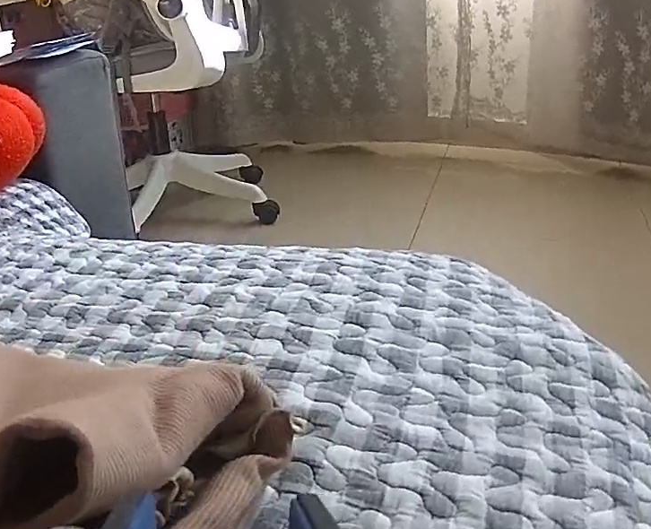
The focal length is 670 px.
Input: Between the spot at (535,265) and the bed cover at (438,377), which is further from where the shot was taken?
Output: the spot at (535,265)
Input: distance the spot at (156,273) and the bed cover at (438,377)
(Unit: mm) Roughly is fine.
Output: about 235 mm
Input: Determine whether the spot at (156,273) or the spot at (536,438) is closer to the camera.
Output: the spot at (536,438)
Input: I'm trying to tell which is farther from the camera, the spot at (205,44) or the spot at (567,20).
Output: the spot at (567,20)
Input: Which is nearer to the camera, would you say: the spot at (486,213) or the spot at (192,278)?
Output: the spot at (192,278)
